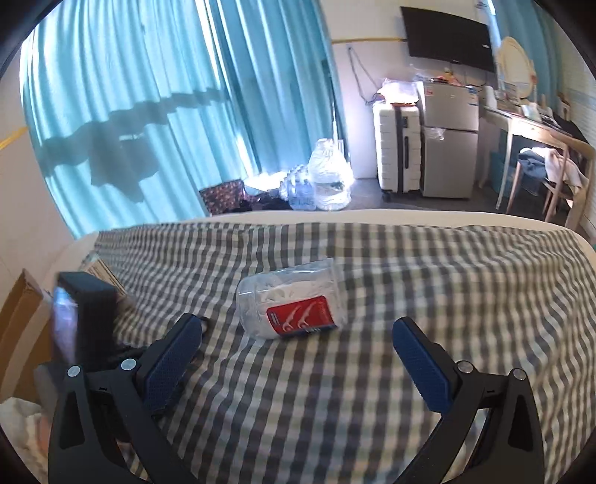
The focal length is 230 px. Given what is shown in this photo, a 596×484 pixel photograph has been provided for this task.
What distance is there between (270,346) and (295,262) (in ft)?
0.30

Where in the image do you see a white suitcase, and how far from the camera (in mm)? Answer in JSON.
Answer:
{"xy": [397, 149], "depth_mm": 1201}

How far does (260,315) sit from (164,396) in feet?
0.38

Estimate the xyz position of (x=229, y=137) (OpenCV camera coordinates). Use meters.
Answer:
(-0.567, -0.931, 1.692)

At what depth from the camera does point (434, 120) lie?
39.73 inches

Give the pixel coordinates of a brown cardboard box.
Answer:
(19, 331)

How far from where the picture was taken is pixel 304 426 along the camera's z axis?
0.13 metres

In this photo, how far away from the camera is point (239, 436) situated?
132mm

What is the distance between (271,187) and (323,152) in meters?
0.64

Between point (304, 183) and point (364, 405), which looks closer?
point (364, 405)

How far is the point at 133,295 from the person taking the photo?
288mm

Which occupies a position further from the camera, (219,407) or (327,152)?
(327,152)

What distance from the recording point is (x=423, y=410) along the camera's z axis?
11.9 centimetres

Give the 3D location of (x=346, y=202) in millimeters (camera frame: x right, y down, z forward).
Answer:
(320, -304, 1461)

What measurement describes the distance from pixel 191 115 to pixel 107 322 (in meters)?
1.65

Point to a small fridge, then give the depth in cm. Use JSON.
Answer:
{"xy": [449, 142], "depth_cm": 105.5}

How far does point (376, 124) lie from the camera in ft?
4.18

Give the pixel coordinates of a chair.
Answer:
(563, 172)

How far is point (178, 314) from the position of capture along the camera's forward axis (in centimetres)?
24.2

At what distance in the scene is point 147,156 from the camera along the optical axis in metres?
0.95

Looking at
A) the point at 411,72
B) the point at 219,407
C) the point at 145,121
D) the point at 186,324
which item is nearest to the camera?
the point at 186,324
